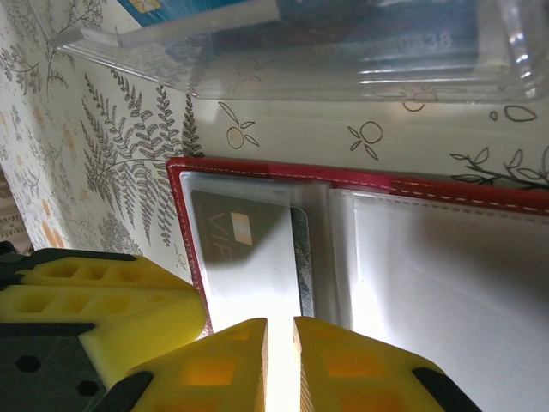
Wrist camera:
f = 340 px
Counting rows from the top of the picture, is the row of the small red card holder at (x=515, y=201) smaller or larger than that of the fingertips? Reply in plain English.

The row number is smaller for the small red card holder at (x=515, y=201).

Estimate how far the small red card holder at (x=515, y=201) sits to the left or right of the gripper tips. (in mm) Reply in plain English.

48 mm right to line up with the small red card holder.

